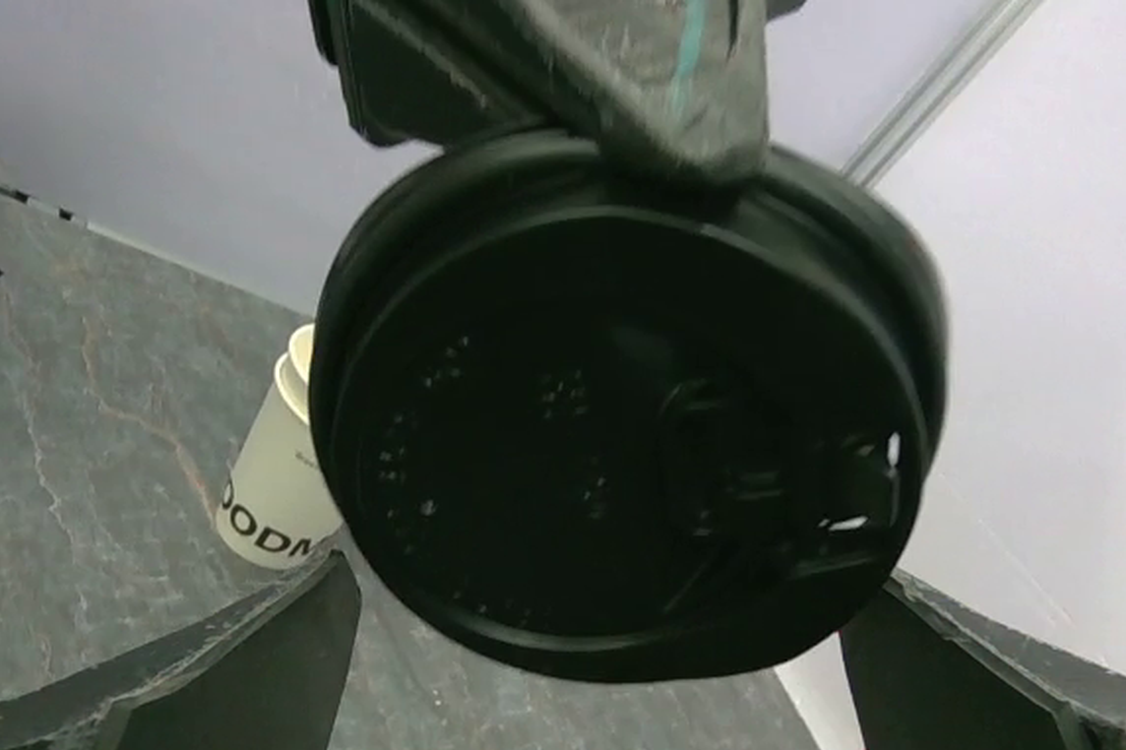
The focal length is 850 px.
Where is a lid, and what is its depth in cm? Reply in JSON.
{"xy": [628, 422], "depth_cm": 10.1}
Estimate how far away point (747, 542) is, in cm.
10.7
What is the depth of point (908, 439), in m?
0.10
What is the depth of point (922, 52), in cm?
86.6
